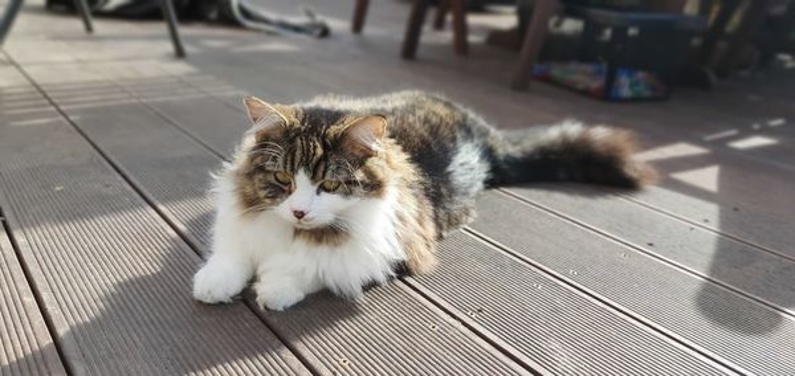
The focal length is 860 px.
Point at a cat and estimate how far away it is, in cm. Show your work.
Location: (376, 191)
Opposite edges: (213, 231), (627, 131)
Span in the image = √((627 − 213)² + (231 − 131)²) = 426 px
True span ≈ 41.0 cm
Distance = focal length × true span ÷ span in the image = 860 × 41.0 ÷ 426 = 82.8 cm
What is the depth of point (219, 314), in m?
0.786
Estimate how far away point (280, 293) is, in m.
0.798
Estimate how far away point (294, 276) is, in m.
0.815
